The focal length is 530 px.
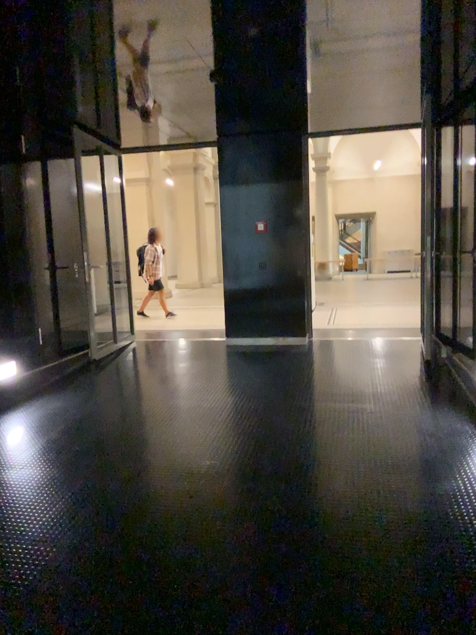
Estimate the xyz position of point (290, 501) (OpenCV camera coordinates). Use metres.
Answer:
(0.28, 1.01, 2.88)

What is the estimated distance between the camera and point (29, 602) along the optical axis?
220cm

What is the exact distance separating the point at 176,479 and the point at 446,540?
1534mm

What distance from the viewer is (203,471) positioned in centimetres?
327

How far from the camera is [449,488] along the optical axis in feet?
9.54

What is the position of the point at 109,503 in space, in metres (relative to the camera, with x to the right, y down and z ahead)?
(-0.73, 1.05, 2.95)

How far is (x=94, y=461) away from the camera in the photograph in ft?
11.5

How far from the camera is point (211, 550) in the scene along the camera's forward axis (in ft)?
8.13

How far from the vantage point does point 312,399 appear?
4426 millimetres

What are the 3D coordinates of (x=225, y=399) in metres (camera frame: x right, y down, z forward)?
(-0.12, 0.72, 4.55)

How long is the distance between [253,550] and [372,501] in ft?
2.45

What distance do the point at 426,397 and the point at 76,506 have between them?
282cm

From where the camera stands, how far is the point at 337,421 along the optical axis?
12.9 feet

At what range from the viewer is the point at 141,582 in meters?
2.29

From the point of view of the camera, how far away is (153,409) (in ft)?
14.5

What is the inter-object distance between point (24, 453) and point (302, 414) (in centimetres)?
204

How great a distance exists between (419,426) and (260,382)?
5.28 feet
